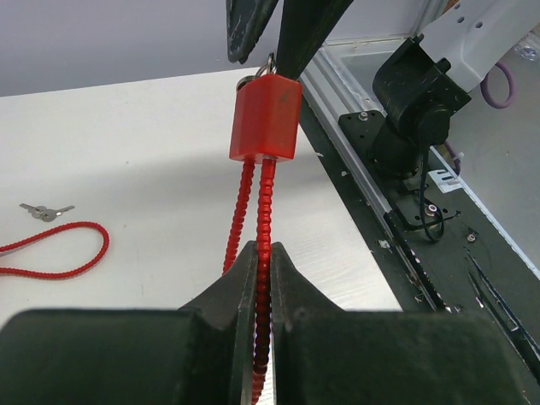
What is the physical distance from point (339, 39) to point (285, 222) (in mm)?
434

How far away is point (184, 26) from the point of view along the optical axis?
0.529 m

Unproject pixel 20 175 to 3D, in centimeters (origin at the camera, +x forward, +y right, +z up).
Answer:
(38.9, -29.5, 3.2)

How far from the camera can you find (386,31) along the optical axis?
650 mm

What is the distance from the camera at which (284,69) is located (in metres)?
0.151

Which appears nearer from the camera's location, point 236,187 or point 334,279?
point 334,279

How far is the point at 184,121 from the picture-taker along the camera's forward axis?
465mm

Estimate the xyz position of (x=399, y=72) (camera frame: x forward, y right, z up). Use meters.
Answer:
(0.339, 0.133, 0.134)

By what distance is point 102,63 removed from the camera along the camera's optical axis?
1.735 feet

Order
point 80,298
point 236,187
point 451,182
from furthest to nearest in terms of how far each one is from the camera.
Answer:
point 451,182
point 236,187
point 80,298

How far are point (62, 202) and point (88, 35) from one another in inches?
11.04

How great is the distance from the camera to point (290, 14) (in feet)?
0.492

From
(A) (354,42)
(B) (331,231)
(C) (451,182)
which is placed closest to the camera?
(B) (331,231)

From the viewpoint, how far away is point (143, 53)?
53.8cm

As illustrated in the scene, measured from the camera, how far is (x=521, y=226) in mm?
398

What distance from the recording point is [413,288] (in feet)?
1.175

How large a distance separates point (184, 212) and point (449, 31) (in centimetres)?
32.0

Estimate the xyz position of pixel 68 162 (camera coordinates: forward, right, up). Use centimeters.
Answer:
(40.5, -24.7, 4.9)

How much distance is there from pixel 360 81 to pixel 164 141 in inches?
13.31

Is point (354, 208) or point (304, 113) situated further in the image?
point (304, 113)

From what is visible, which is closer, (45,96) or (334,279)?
(334,279)

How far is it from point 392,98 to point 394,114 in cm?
1.7

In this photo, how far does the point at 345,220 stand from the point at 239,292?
0.312m
